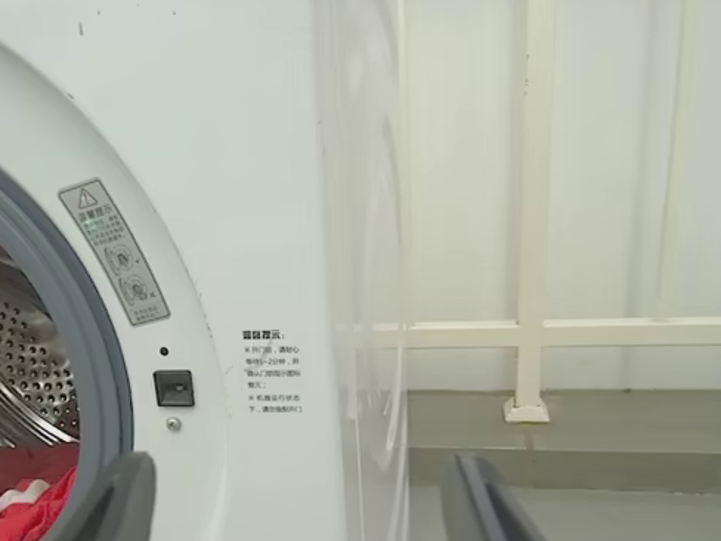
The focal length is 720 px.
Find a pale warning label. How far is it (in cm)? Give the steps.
Position in the image: (89, 204)
Edges: (79, 184), (154, 320)
Apparent size = √((154 - 79)² + (320 - 184)²) = 155 px
True size ≈ 7.8 cm
Distance from the camera = focal length · true size / apparent size = 720 · 7.8 / 155 = 36.2 cm
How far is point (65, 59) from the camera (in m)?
0.33
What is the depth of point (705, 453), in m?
0.96
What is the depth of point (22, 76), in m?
0.35
